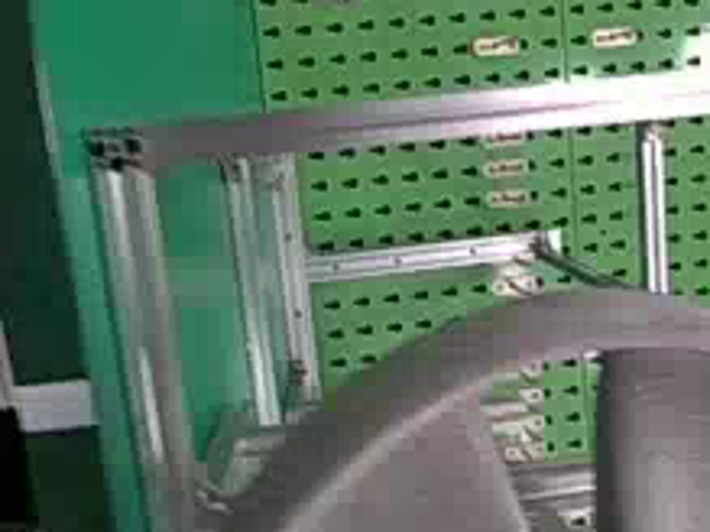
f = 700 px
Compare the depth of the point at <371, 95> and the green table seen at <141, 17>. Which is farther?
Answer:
The point at <371, 95>, it's more distant.
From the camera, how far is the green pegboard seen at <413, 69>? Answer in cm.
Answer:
111.2 centimeters, roughly.
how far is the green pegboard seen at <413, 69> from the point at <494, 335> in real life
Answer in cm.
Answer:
Roughly 96.2 centimeters in a straight line.
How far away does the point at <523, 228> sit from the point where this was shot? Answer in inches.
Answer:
The camera is 45.5 inches from the point at <523, 228>.
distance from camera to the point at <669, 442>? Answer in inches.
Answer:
Roughly 9.1 inches from the viewpoint.
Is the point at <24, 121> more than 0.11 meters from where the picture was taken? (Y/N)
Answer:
Y
